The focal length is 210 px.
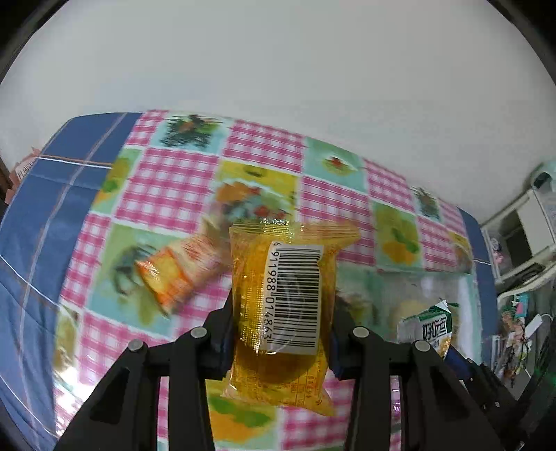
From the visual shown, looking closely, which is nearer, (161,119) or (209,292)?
(209,292)

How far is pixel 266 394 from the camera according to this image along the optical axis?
0.253ft

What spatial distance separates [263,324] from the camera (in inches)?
3.29

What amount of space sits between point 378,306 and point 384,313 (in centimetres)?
1.4

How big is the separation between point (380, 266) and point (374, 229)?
0.059m

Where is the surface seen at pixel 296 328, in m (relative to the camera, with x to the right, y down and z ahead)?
(0.008, 0.037, 0.082)

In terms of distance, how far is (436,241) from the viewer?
34.6cm

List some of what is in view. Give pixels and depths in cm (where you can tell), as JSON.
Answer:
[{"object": "desk", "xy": [167, 180], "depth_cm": 25.4}, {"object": "yellow pack", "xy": [283, 309], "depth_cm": 8.5}, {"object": "orange pack", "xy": [177, 274], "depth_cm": 19.0}, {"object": "white shelf", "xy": [528, 236]}]

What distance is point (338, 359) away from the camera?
6.8 centimetres

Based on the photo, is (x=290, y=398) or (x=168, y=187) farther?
(x=168, y=187)

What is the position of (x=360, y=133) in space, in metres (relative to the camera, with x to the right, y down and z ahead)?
(0.149, -0.185, 0.326)

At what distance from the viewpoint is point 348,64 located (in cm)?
22.1

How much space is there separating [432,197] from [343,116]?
0.300m

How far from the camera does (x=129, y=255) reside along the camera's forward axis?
207 millimetres

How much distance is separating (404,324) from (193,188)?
0.279 metres

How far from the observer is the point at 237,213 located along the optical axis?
263mm

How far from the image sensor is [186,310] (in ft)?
0.665

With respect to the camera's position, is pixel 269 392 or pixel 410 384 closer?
pixel 410 384
